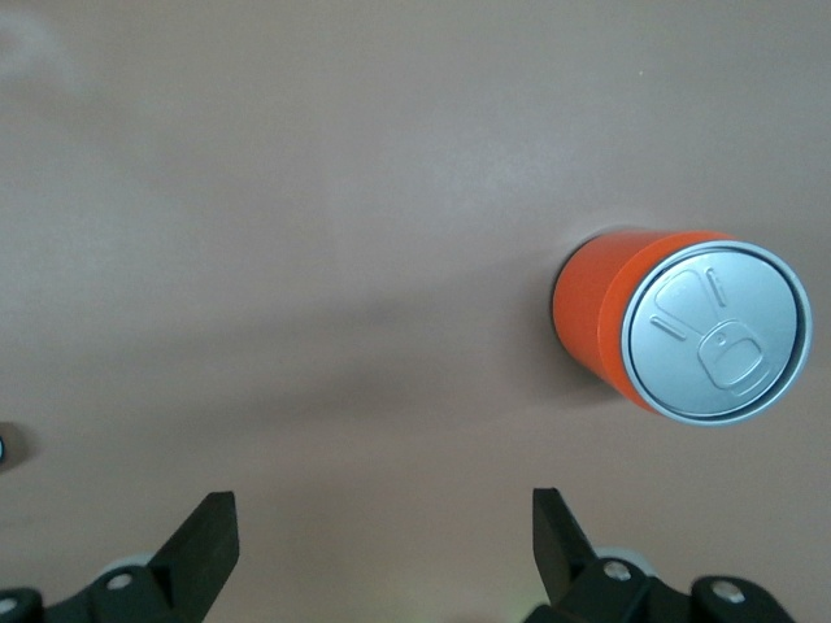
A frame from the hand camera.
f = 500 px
[INFO] the orange can lateral displacement from the gripper axis: 9.8 inches right
[INFO] forward reach from the gripper tips to the orange can: 10.7 inches
[INFO] hand-cam up/down offset from the gripper's centerline to the orange can: 0.8 inches up
